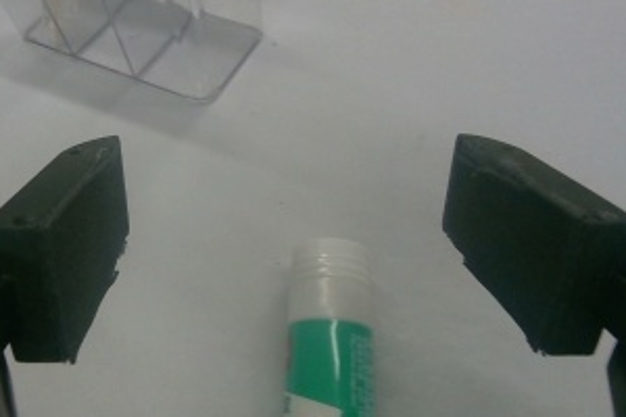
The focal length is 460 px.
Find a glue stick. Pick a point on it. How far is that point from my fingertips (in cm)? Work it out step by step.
Where the fingertips would meet: at (289, 193), depth: about 11.2 cm
Glue stick: at (330, 390), depth: about 11.8 cm
Forward = object depth - fingertip depth = 11.8 - 11.2 = 0.6 cm
Right of the fingertips: about 1.1 cm
Down from the fingertips: about 5.2 cm
Straight-line distance = sqrt(forward^2 + right^2 + down^2) = sqrt(0.6^2 + 1.1^2 + 5.2^2) = 5.3 cm
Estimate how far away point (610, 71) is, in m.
0.21
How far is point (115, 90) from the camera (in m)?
0.22
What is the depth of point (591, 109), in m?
0.20
